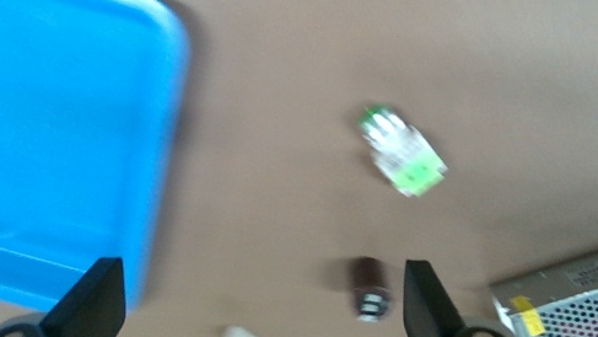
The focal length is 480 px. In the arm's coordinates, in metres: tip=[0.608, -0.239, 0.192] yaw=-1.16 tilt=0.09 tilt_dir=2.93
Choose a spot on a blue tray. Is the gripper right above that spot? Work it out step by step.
Blue tray: pixel (39, 73)
Where the gripper would land: (294, 144)
Error right in the picture ≈ -0.194 m
Error up in the picture ≈ 0.057 m
Picture right, in the arm's axes = (cos(yaw), sin(yaw)) = (cos(-1.16), sin(-1.16)) = (0.399, -0.917)
Picture up, in the arm's axes = (-sin(yaw), cos(yaw)) = (0.917, 0.399)
Move = error right · picture right + error up · picture up = -0.194 · (0.399, -0.917) + 0.057 · (0.917, 0.399) = (-0.025, 0.201) m
Target = tip + move = (0.608, -0.239) + (-0.025, 0.201) = (0.583, -0.038) m
Length of the move = √((-0.025)² + 0.201²) = 0.203 m
Lined up (within 0.02 m)? 0.203 ≥ 0.02, so no
